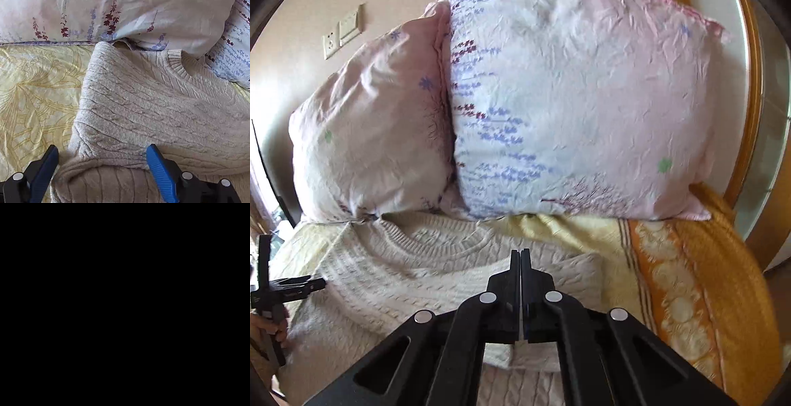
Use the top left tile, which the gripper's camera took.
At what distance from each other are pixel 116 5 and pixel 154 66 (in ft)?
0.36

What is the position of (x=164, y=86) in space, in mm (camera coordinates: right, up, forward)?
(54, 21, 193)

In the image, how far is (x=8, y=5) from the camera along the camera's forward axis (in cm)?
11.1

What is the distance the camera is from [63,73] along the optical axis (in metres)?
0.17

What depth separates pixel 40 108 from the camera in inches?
5.15

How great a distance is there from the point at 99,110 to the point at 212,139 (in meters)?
0.14

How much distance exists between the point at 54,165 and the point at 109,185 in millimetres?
44

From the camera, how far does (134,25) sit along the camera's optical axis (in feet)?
0.61

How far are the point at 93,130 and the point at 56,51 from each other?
14.6 cm

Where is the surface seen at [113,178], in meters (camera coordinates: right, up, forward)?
(-0.007, -0.059, 0.100)

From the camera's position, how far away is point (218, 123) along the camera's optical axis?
0.18m

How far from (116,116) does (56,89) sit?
0.260ft

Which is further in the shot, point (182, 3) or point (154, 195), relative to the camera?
point (182, 3)

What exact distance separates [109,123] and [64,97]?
0.06m

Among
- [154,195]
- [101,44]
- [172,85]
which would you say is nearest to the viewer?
[154,195]

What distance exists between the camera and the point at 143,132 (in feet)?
0.42

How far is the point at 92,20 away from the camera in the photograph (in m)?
0.17

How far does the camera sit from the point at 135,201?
97mm

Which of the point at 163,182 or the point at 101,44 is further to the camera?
the point at 101,44

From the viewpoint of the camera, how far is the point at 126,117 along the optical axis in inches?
5.28

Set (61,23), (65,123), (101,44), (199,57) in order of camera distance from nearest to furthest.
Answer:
(65,123)
(61,23)
(101,44)
(199,57)

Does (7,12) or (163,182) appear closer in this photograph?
(163,182)

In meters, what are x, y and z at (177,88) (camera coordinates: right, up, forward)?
(0.081, 0.020, 0.213)
